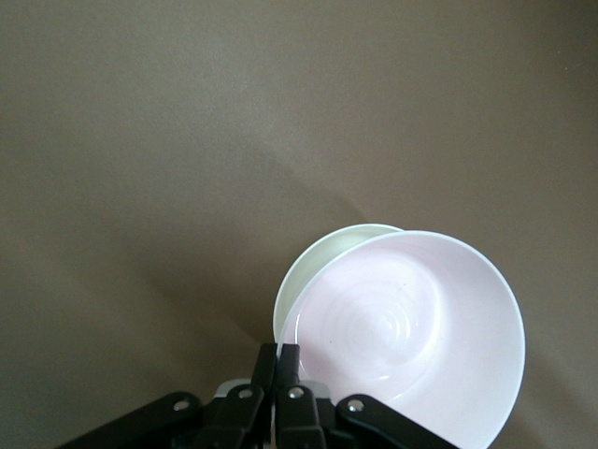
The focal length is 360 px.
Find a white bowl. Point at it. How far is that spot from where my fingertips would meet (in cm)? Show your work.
Where the fingertips would meet: at (279, 365), depth ≈ 16.4 cm
White bowl: at (409, 323), depth ≈ 20.1 cm
Forward = object depth − fingertip depth = 20.1 − 16.4 = 3.7 cm
Right of the fingertips ≈ 7.0 cm
Down from the fingertips ≈ -1.0 cm
Straight-line distance = √(forward² + right² + down²) = √(3.7² + 7.0² + (-1.0)²) = 8.0 cm
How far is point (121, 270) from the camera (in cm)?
24.0
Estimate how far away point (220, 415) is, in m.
0.103
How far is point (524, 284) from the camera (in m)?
0.291
